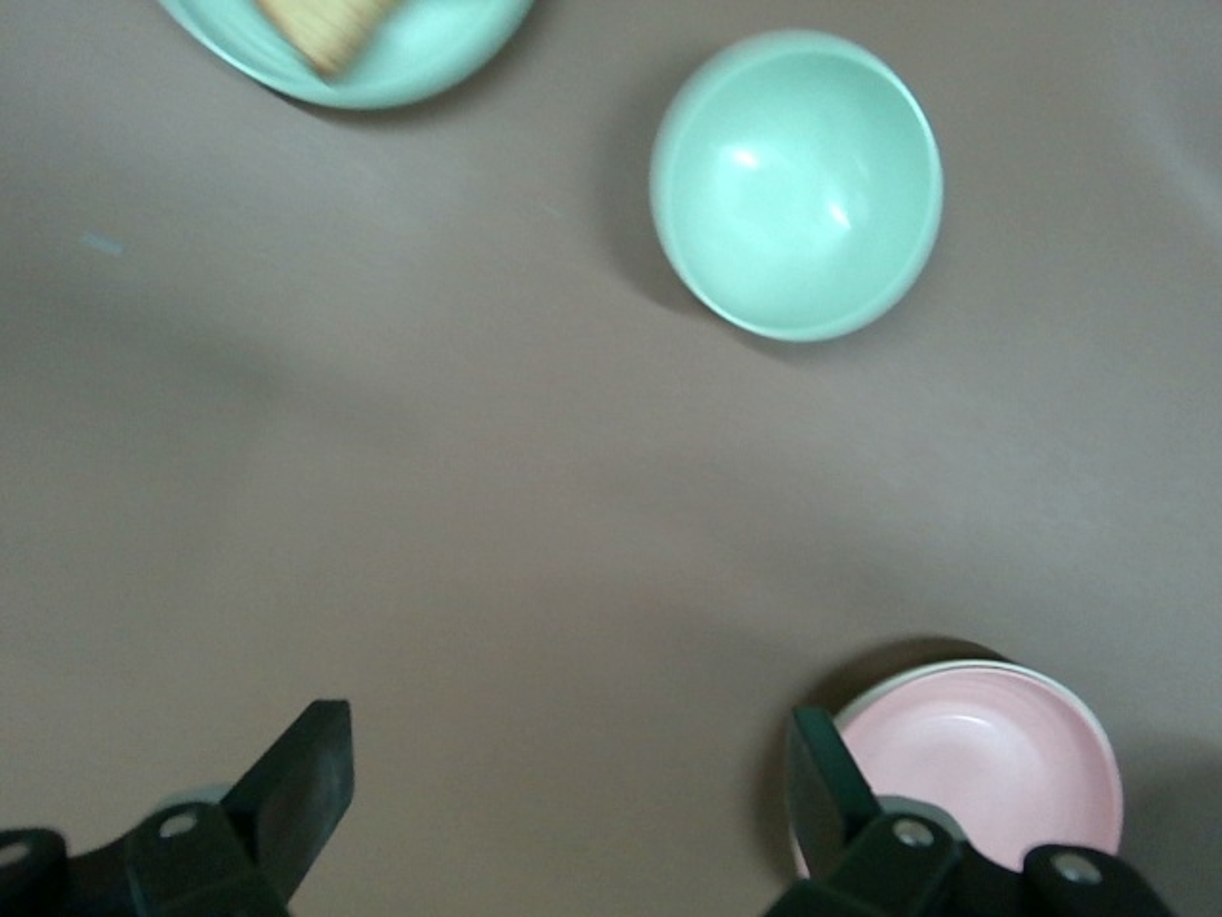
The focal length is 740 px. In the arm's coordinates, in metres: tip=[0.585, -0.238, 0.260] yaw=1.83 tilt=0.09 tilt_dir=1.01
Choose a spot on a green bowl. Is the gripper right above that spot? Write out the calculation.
Green bowl: pixel (797, 186)
Spot straight below the gripper: (571, 507)
Offset right in the image ≈ 0.124 m
Offset up in the image ≈ 0.170 m
Image right, in the arm's axes = (cos(yaw), sin(yaw)) = (cos(1.83), sin(1.83)) = (-0.256, 0.967)
Image up, in the arm's axes = (-sin(yaw), cos(yaw)) = (-0.967, -0.256)
Move = offset right × image right + offset up × image up = 0.124 × (-0.256, 0.967) + 0.170 × (-0.967, -0.256) = (-0.196, 0.076) m
Target = tip + move = (0.585, -0.238) + (-0.196, 0.076) = (0.389, -0.162) m
Length of the move = √((-0.196)² + 0.076²) = 0.210 m
Lined up (within 0.02 m)? 0.210 ≥ 0.02, so no
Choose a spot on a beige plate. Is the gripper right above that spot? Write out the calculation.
Beige plate: pixel (1064, 694)
Spot straight below the gripper: (571, 507)
Offset right in the image ≈ 0.283 m
Offset up in the image ≈ -0.115 m
Image right, in the arm's axes = (cos(yaw), sin(yaw)) = (cos(1.83), sin(1.83)) = (-0.256, 0.967)
Image up, in the arm's axes = (-sin(yaw), cos(yaw)) = (-0.967, -0.256)
Move = offset right × image right + offset up × image up = 0.283 × (-0.256, 0.967) + (-0.115) × (-0.967, -0.256) = (0.039, 0.303) m
Target = tip + move = (0.585, -0.238) + (0.039, 0.303) = (0.624, 0.065) m
Length of the move = √(0.039² + 0.303²) = 0.305 m
Lined up (within 0.02 m)? 0.305 ≥ 0.02, so no
